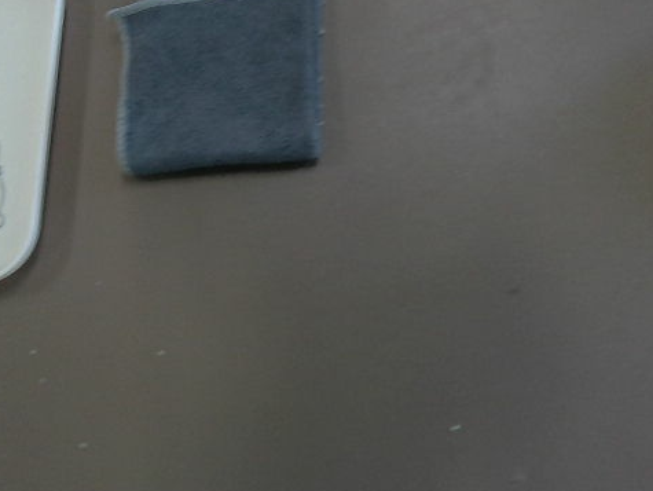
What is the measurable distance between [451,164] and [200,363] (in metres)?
0.183

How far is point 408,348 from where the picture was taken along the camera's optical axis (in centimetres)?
34.7

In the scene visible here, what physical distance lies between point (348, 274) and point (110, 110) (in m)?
0.188

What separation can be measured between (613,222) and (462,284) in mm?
88

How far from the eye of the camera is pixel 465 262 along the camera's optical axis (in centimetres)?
35.3

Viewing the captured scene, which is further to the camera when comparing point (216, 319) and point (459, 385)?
point (216, 319)

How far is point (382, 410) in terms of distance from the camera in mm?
342

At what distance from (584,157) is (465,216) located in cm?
7.4

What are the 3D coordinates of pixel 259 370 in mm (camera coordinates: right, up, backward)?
(-37, -69, -355)

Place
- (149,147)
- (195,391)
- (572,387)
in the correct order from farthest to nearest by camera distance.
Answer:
(149,147)
(195,391)
(572,387)

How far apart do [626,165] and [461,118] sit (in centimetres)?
9.4

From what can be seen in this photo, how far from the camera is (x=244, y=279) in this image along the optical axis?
14.47 inches

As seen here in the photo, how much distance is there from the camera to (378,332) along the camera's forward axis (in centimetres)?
35.1

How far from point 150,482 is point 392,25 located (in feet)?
0.990

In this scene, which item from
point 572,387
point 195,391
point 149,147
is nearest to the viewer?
point 572,387

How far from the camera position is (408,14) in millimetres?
391

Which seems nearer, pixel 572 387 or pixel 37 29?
pixel 572 387

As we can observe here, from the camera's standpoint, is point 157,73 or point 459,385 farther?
point 157,73

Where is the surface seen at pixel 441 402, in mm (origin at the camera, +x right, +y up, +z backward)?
(61, -82, -339)

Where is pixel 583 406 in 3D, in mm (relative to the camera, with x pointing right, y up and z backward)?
(131, -82, -330)

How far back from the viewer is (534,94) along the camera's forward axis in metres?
0.369

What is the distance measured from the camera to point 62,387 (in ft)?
1.208

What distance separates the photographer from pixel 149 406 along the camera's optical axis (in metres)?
0.359
